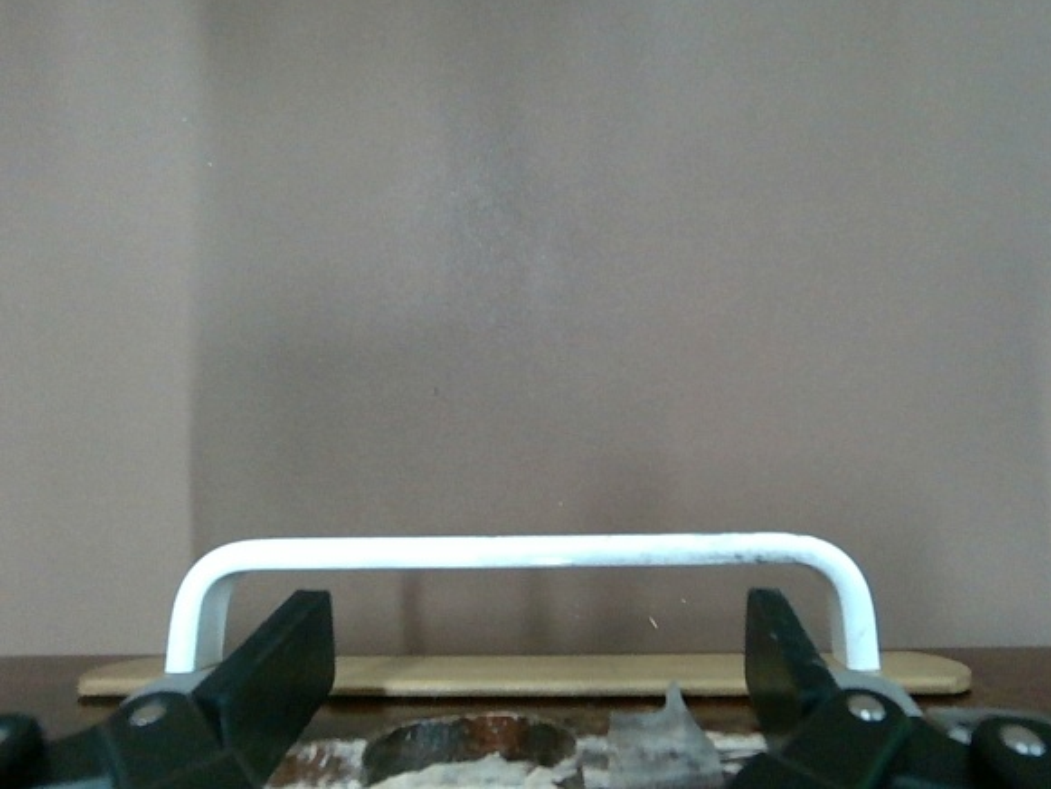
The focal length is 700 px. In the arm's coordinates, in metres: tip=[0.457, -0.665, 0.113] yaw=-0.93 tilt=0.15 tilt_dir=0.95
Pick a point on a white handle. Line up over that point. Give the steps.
White handle: at (207, 589)
Spot straight below the gripper: (574, 530)
Offset right in the image ≈ -0.073 m
Offset up in the image ≈ 0.013 m (as if seen from straight overhead; perspective puts the point's pixel below the landing spot)
Image right, in the arm's axes = (cos(yaw), sin(yaw)) = (cos(-0.93), sin(-0.93)) = (0.598, -0.802)
Image up, in the arm's axes = (-sin(yaw), cos(yaw)) = (0.802, 0.598)
Move = offset right · image right + offset up · image up = -0.073 · (0.598, -0.802) + 0.013 · (0.802, 0.598) = (-0.033, 0.066) m
New position = tip + move = (0.457, -0.665) + (-0.033, 0.066) = (0.424, -0.599) m
Distance to move = √((-0.033)² + 0.066²) = 0.074 m
Lined up before moving (within 0.02 m)? 0.074 ≥ 0.02, so no
